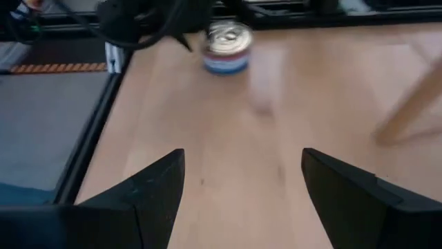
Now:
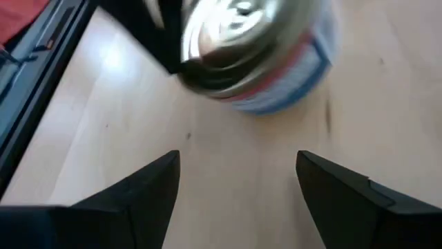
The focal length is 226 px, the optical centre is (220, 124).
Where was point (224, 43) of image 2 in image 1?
moved
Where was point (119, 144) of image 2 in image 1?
hidden
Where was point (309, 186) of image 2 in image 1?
on the gripper
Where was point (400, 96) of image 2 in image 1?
hidden
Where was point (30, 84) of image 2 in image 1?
[81, 133]
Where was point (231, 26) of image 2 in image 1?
moved
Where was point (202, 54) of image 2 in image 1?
moved
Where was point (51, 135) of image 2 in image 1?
[104, 174]
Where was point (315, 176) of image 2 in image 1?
on the gripper
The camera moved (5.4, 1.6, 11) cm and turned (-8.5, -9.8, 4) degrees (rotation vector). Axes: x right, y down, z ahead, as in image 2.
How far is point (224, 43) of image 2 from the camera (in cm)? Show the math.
Match in image 1: it moved, so can't triangulate
Estimated depth ≈ 10.3 cm
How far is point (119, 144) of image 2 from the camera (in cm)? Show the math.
Match in image 1: hidden, so can't triangulate
Estimated depth ≈ 16.4 cm
